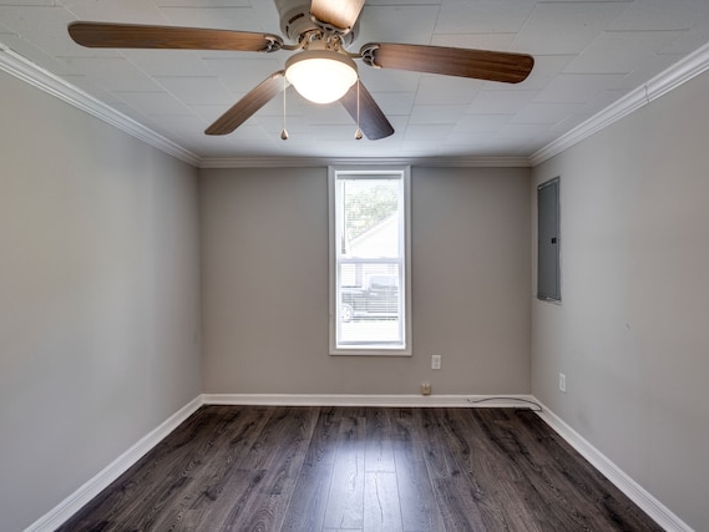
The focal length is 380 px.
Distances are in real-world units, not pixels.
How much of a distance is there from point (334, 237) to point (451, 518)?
233cm

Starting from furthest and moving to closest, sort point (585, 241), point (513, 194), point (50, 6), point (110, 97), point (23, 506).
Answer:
point (513, 194) > point (585, 241) > point (110, 97) > point (23, 506) > point (50, 6)

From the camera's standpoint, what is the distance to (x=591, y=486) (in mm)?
2229

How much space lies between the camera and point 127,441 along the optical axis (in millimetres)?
2545

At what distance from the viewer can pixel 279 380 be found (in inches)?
140

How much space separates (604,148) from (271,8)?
2147 mm

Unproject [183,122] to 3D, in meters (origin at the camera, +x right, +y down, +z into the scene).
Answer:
(-1.14, -0.96, 2.56)

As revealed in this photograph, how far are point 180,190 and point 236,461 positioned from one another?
7.13 ft

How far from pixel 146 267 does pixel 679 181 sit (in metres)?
3.24

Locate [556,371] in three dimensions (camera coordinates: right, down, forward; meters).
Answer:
(1.63, 0.85, 3.00)

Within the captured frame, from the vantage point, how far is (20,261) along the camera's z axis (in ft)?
5.90

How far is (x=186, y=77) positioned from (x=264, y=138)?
98 cm

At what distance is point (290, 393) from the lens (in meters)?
3.55

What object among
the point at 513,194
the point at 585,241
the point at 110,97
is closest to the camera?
the point at 110,97

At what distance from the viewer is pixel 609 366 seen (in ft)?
7.59

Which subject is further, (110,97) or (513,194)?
(513,194)

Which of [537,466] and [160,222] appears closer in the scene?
[537,466]

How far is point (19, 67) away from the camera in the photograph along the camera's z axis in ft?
5.79

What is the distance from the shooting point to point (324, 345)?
354cm

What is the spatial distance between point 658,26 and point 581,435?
2.48 meters

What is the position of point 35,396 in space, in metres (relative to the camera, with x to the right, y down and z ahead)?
(-1.53, 0.63, 1.86)

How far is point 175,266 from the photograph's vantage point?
313 cm

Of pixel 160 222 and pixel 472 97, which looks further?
pixel 160 222
